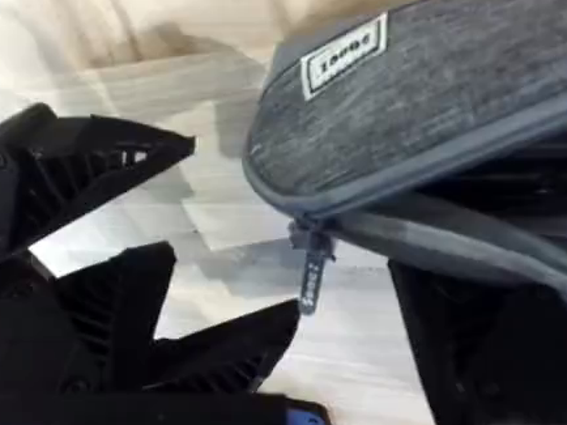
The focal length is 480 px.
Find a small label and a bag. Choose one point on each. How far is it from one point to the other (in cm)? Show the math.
Small label: pixel (361, 43), depth ≈ 16.9 cm
Bag: pixel (463, 86), depth ≈ 13.1 cm
Offset in the image plane ≈ 3.4 cm
Depth offset = 16.9 − 13.1 = 3.8 cm
Distance = √(offset in the image plane² + depth offset²) = √(3.4² + 3.8²) = 5.1 cm
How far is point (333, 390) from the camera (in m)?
0.37
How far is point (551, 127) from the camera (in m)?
0.12
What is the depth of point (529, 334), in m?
0.12
